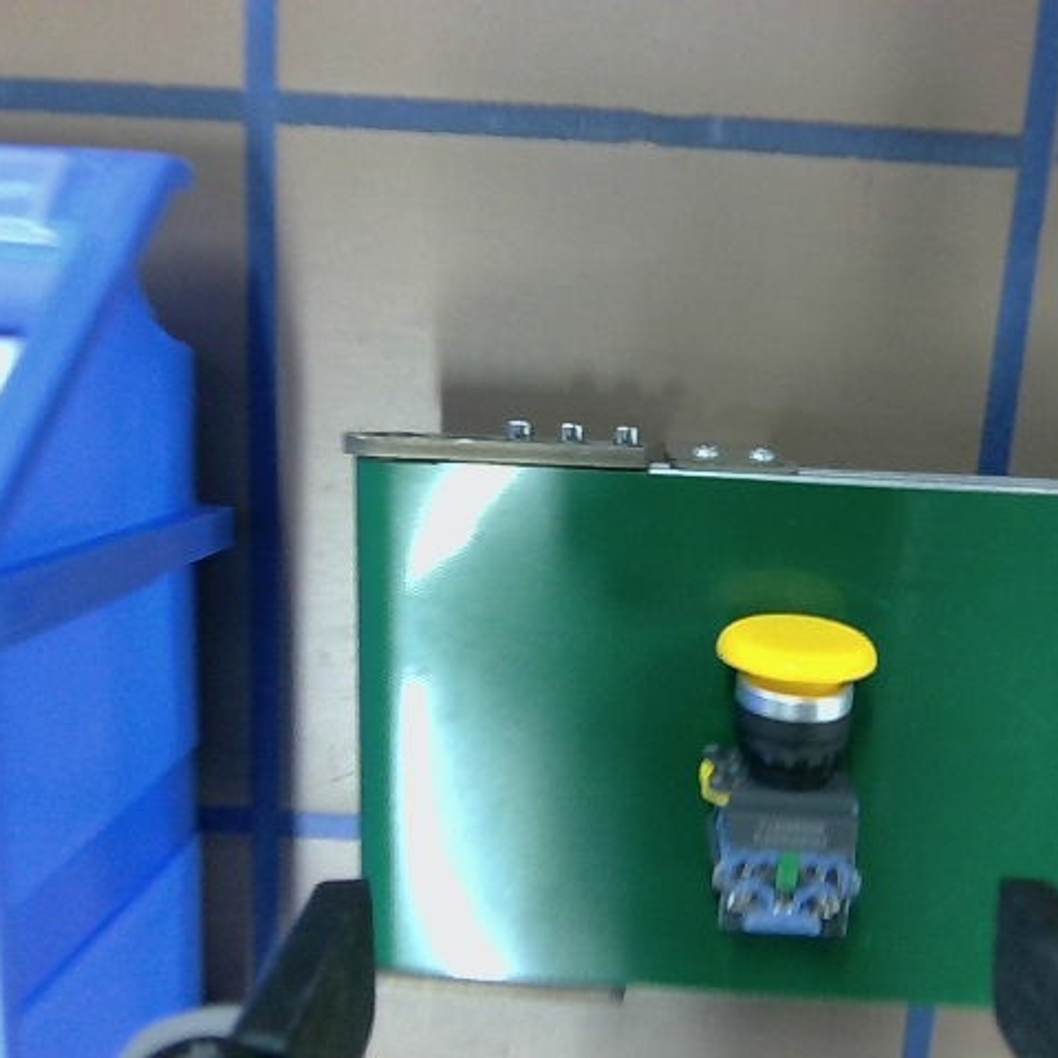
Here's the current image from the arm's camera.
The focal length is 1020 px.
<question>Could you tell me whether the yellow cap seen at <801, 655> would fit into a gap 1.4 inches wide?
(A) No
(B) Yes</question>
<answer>(B)</answer>
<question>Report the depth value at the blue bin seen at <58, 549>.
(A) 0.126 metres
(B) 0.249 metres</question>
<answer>(B)</answer>
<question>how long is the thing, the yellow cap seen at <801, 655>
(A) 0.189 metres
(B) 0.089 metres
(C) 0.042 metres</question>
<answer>(C)</answer>
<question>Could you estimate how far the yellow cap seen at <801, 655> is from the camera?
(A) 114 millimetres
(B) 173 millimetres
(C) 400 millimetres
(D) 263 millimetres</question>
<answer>(D)</answer>
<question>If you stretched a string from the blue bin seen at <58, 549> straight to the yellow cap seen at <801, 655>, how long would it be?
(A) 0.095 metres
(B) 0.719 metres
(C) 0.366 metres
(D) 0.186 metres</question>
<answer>(D)</answer>
